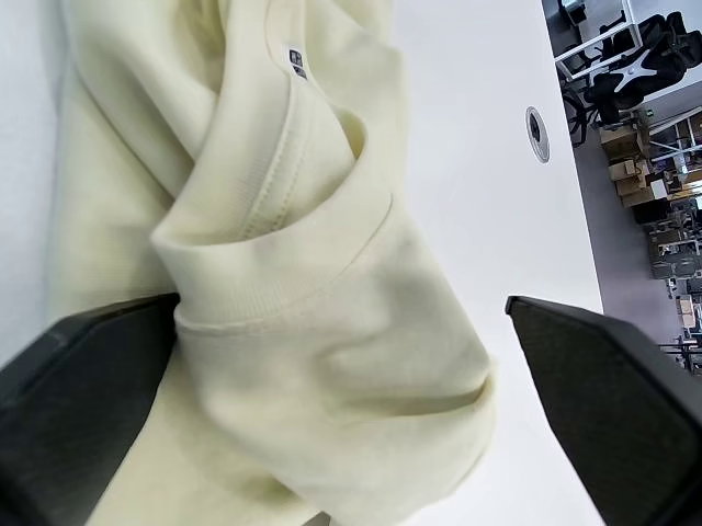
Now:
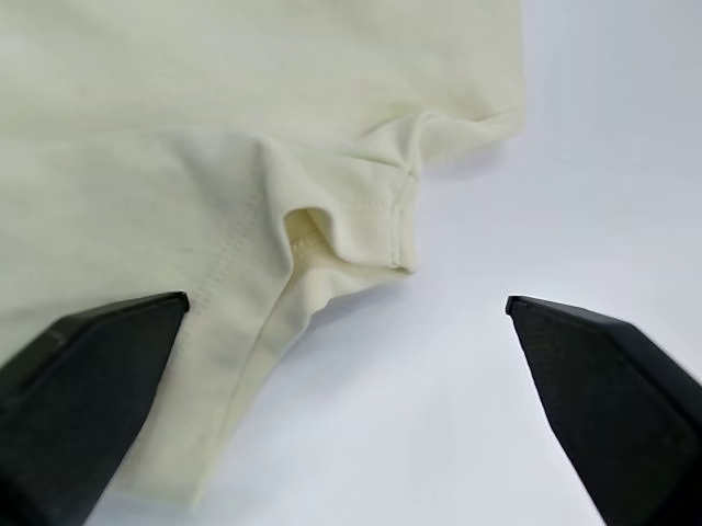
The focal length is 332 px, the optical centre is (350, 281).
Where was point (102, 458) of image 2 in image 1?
on the gripper
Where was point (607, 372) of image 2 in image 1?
on the gripper
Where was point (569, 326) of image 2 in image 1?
on the gripper
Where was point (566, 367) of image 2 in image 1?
on the gripper
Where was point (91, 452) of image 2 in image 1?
on the gripper
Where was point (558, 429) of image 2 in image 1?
on the gripper
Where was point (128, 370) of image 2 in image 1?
on the gripper
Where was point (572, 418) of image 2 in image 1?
on the gripper
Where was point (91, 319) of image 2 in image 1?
on the gripper
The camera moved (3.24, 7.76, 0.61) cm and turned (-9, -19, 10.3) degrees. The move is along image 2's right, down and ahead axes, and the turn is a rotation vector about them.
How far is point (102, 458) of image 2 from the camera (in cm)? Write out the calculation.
Same point in image 1: it moves with the camera, so can't triangulate
Estimated depth ≈ 6.7 cm
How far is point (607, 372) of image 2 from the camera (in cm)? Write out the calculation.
Same point in image 1: it moves with the camera, so can't triangulate
Estimated depth ≈ 6.2 cm
